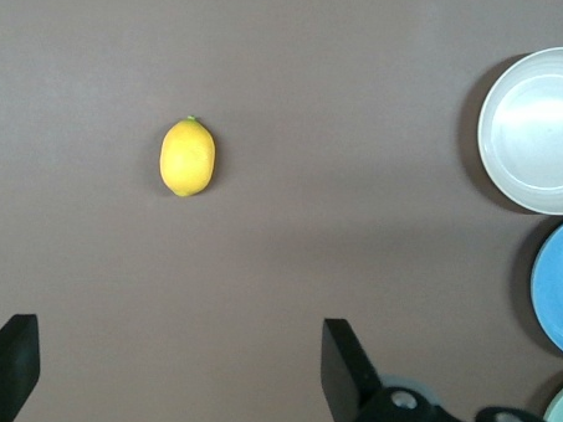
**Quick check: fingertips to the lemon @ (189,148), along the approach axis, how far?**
Approx. 37.7 cm.

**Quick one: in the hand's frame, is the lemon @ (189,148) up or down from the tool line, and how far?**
4.3 cm up relative to the gripper axis.

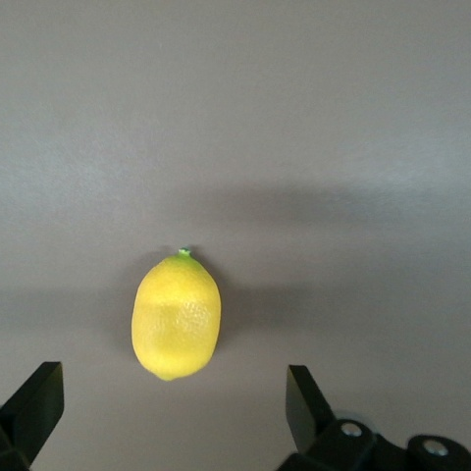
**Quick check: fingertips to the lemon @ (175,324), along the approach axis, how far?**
Approx. 8.3 cm.

